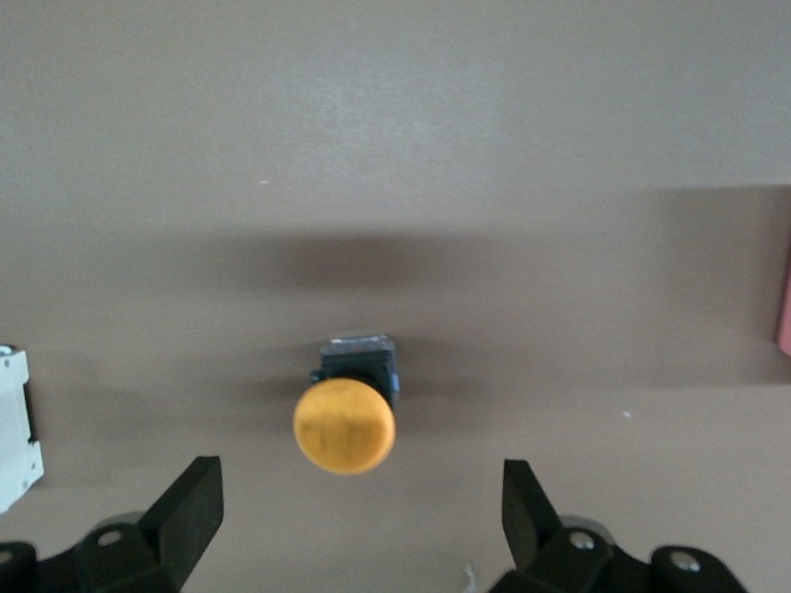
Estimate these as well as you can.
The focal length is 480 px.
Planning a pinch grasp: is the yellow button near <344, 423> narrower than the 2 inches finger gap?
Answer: Yes.
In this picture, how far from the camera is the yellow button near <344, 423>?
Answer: Approximately 7.2 inches.
